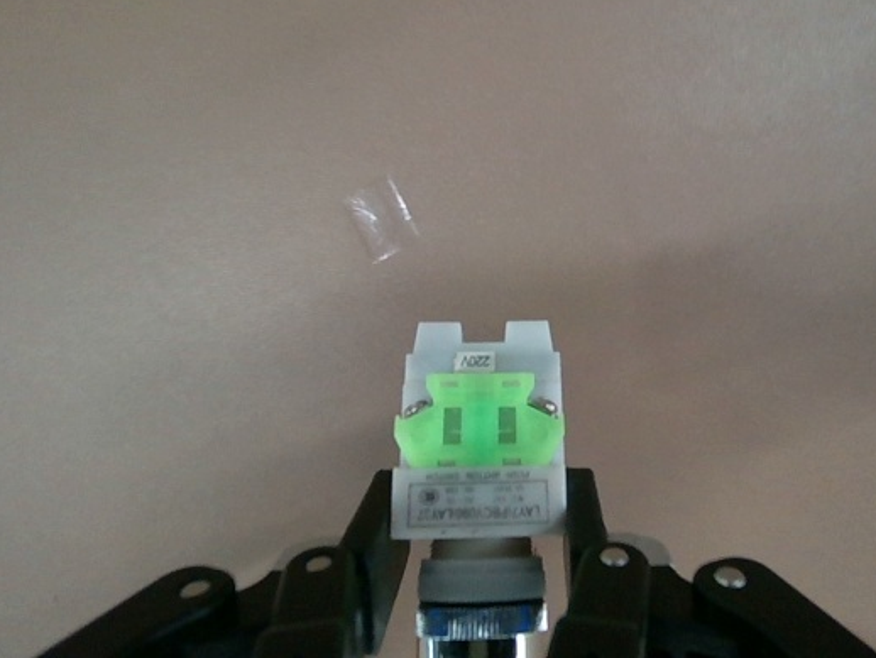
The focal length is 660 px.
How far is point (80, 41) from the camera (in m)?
0.278
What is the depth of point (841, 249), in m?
0.240
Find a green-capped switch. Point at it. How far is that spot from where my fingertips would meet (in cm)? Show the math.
Where the fingertips would meet: at (485, 507), depth ~ 16.4 cm
Green-capped switch: at (481, 420), depth ~ 14.3 cm
Ahead = object depth - fingertip depth = 14.3 - 16.4 = -2.1 cm
Right of the fingertips ~ 0.1 cm
Down from the fingertips ~ -2.7 cm
Total distance = sqrt(ahead**2 + right**2 + down**2) = sqrt((-2.1)**2 + 0.1**2 + (-2.7)**2) = 3.4 cm
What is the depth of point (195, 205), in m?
0.278
